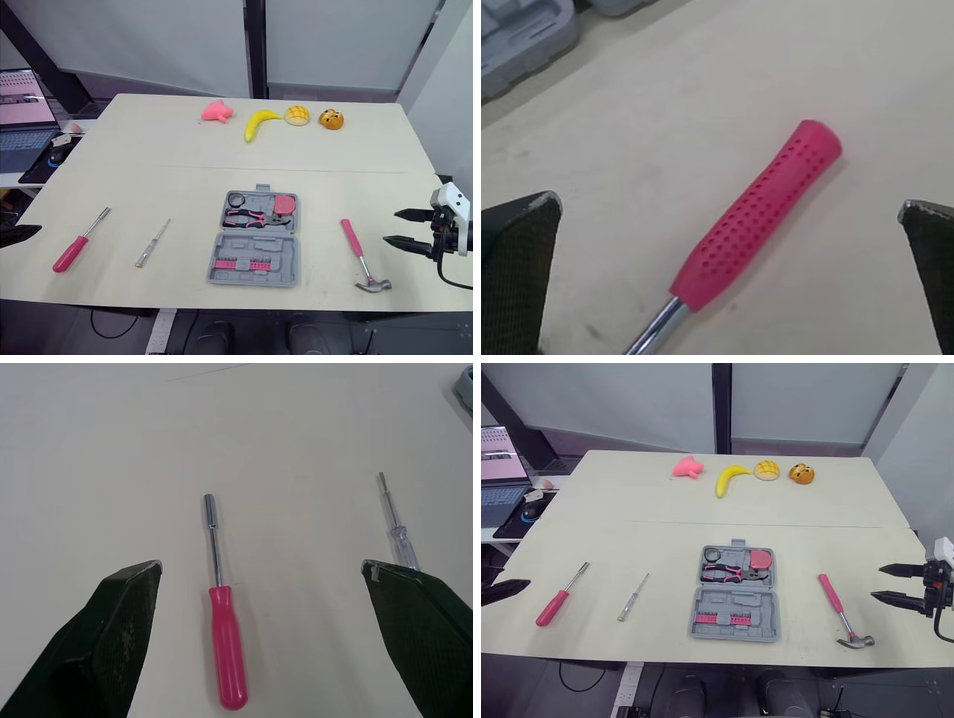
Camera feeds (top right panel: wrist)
Operator: Range to the hammer at (703, 270)?
Robot: approx. 21.3 cm
Operator: Quick check: how far is pixel (774, 185) from the hammer at (703, 270)?
Robot: approx. 4.9 cm
Operator: how far is it pixel (503, 14) to pixel (522, 59)
Robot: approx. 3.9 cm
Operator: Who is nearer to the camera, pixel (535, 260) or pixel (774, 185)?
Robot: pixel (535, 260)
